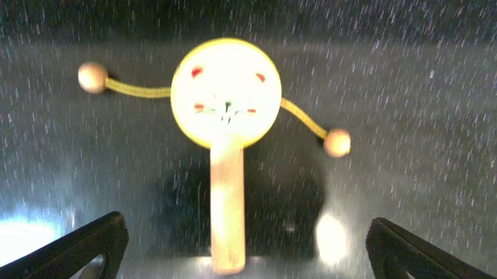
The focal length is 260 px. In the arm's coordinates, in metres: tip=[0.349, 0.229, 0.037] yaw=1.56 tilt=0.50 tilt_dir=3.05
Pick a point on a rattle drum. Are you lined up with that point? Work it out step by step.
Rattle drum: at (226, 96)
Where the gripper would land: (246, 210)
Gap right in the image ~ -0.011 m
Gap up in the image ~ 0.051 m
Image right, in the arm's axes = (cos(yaw), sin(yaw)) = (cos(1.56), sin(1.56)) = (0.011, 1.000)
Image up, in the arm's axes = (-sin(yaw), cos(yaw)) = (-1.000, 0.011)
Move = gap right * image right + gap up * image up = -0.011 * (0.011, 1.000) + 0.051 * (-1.000, 0.011) = (-0.051, -0.010) m
New position = tip + move = (0.349, 0.229) + (-0.051, -0.010) = (0.298, 0.219) m
Length of the move = sqrt((-0.051)**2 + (-0.010)**2) = 0.052 m
Lined up (within 0.02 m)? 0.052 >= 0.02, so no
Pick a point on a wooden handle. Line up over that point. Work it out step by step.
Wooden handle: at (227, 209)
Where the gripper would land: (246, 210)
Gap right in the image ~ -0.008 m
Gap up in the image ~ 0.001 m
Image right, in the arm's axes = (cos(yaw), sin(yaw)) = (cos(1.56), sin(1.56)) = (0.011, 1.000)
Image up, in the arm's axes = (-sin(yaw), cos(yaw)) = (-1.000, 0.011)
Move = gap right * image right + gap up * image up = -0.008 * (0.011, 1.000) + 0.001 * (-1.000, 0.011) = (-0.001, -0.008) m
New position = tip + move = (0.349, 0.229) + (-0.001, -0.008) = (0.348, 0.221) m
Length of the move = sqrt((-0.001)**2 + (-0.008)**2) = 0.008 m
Lined up before moving (within 0.02 m)? 0.008 < 0.02, so yes
